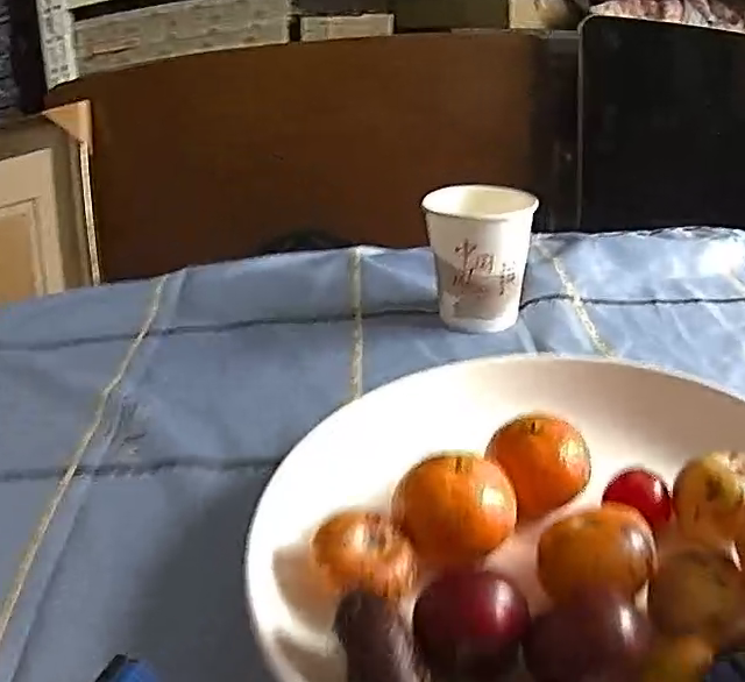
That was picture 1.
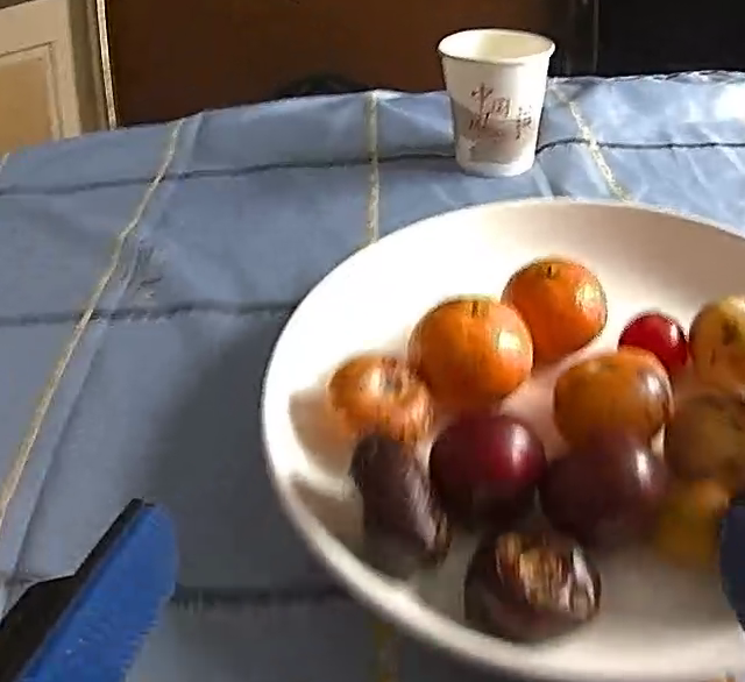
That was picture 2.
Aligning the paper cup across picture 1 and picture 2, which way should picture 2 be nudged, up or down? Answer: down
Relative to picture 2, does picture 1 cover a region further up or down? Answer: up
